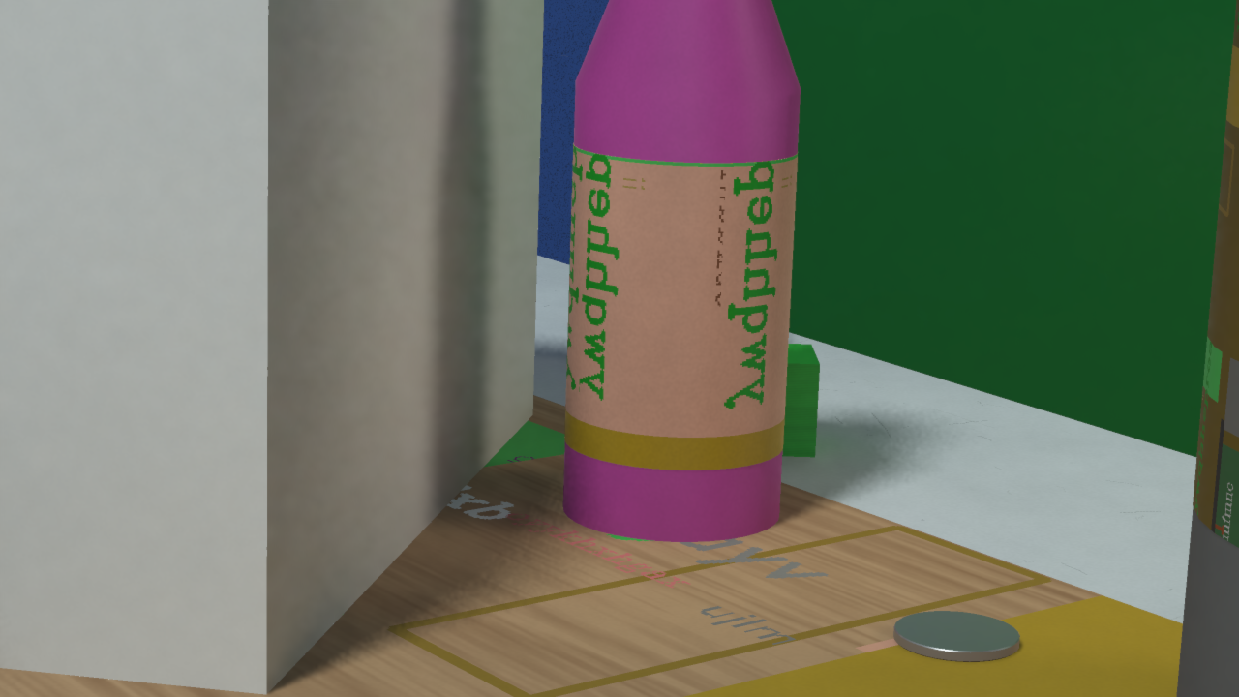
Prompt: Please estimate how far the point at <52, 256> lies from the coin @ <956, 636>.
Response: 170mm

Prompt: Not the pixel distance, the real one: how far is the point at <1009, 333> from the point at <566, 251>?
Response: 2624mm

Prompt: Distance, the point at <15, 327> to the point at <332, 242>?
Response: 56mm

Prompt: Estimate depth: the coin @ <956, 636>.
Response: 425mm

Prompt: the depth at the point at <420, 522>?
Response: 482mm

